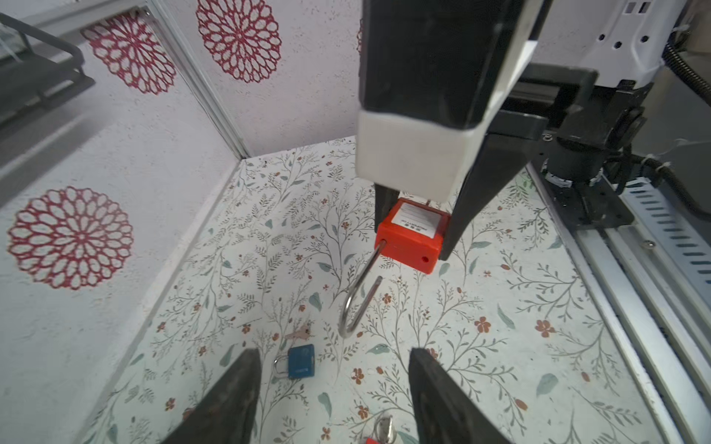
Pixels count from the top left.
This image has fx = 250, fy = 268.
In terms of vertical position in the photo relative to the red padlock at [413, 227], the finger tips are further down.
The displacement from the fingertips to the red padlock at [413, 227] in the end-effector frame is 0.051 m to the right, 0.014 m up and 0.075 m forward.
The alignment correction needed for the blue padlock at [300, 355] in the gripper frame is 0.044 m to the left and 0.225 m down.
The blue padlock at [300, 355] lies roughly 0.285 m from the fingertips.
